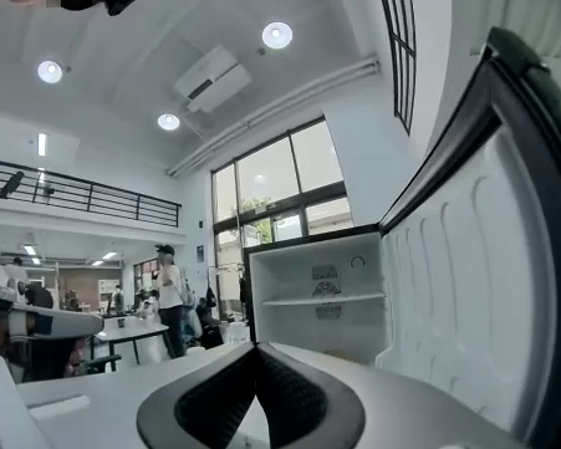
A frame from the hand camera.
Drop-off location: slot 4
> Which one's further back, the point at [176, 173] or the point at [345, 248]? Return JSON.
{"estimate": "point at [176, 173]"}
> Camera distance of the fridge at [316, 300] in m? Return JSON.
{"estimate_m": 0.50}
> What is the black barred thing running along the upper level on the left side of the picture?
It is a railing.
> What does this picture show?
A gripper is in front of an open small fridge with a white interior, in a bright, high-ceilinged room with tall windows and people in the background.
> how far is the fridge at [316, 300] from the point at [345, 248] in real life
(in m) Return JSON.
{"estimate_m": 0.20}
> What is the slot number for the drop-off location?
The drop-off location is slot 4.
